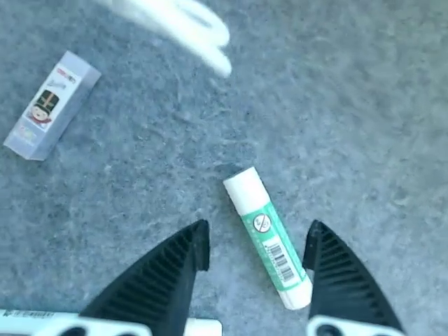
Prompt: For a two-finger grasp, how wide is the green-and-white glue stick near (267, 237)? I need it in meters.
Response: 0.019 meters

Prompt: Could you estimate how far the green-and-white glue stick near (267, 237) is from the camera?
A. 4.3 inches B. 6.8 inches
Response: B

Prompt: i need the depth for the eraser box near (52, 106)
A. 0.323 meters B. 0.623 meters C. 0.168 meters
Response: C

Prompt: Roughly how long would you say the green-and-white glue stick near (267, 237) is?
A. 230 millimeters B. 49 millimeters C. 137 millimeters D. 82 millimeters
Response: D

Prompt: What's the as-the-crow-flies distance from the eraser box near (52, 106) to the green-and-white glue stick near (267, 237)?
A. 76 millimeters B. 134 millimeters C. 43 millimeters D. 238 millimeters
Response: B

